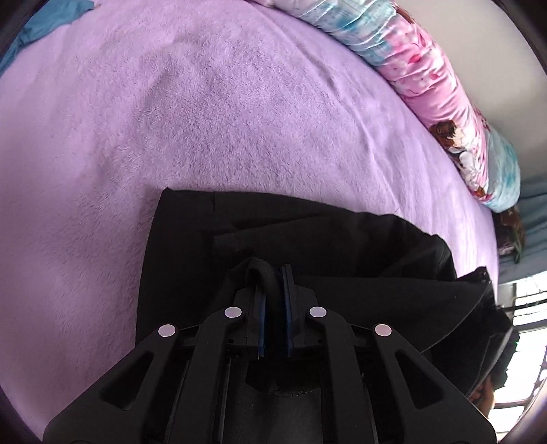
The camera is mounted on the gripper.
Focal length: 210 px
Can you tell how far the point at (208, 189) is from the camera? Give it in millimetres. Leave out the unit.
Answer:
147
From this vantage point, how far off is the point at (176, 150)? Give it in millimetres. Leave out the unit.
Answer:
137
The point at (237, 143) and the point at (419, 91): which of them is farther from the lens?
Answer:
point at (419, 91)
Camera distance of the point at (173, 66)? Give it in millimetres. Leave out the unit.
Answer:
144
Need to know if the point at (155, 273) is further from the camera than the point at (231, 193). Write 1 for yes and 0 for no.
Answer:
0
